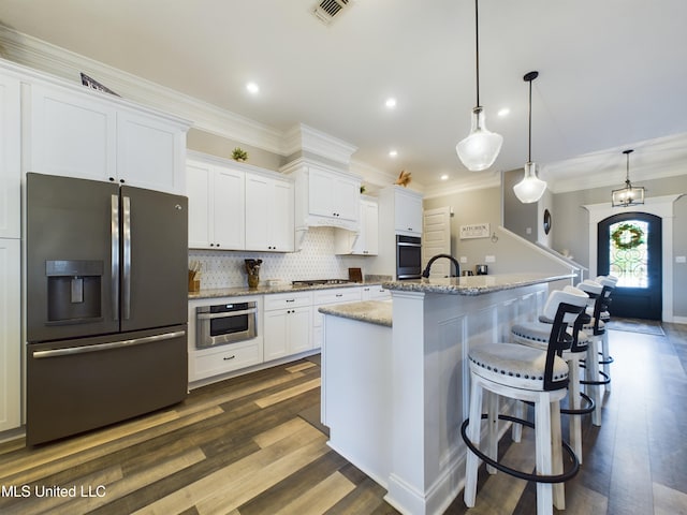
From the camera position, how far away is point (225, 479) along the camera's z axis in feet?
5.03

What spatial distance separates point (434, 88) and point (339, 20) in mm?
1292

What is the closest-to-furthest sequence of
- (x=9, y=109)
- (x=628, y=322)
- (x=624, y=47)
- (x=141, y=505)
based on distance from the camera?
(x=141, y=505)
(x=9, y=109)
(x=624, y=47)
(x=628, y=322)

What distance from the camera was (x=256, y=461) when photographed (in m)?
1.67

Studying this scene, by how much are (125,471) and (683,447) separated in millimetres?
3454

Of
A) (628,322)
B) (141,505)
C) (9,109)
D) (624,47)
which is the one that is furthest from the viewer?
(628,322)

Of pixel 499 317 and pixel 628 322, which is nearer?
pixel 499 317

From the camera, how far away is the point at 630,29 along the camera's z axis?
7.07 ft

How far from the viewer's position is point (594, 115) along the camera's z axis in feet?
11.3

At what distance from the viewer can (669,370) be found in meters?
3.04

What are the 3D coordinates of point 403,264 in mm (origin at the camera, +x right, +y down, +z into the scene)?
(1065, 125, 4945)

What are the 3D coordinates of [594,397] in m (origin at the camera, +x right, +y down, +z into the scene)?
(1.92, 1.07, 2.12)

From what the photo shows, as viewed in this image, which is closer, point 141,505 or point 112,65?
point 141,505

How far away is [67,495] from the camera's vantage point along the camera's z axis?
144cm

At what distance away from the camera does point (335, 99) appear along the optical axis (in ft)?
10.2

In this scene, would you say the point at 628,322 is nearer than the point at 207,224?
No

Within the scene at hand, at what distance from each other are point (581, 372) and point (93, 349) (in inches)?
167

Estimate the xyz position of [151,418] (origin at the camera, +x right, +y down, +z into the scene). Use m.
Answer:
(-1.48, 1.25, 2.14)

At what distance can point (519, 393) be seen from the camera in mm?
1214

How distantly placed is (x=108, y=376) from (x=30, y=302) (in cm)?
69

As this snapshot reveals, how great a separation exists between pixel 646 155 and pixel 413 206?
14.1 ft

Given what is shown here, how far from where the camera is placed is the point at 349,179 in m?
4.21

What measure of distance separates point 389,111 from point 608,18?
6.31 feet
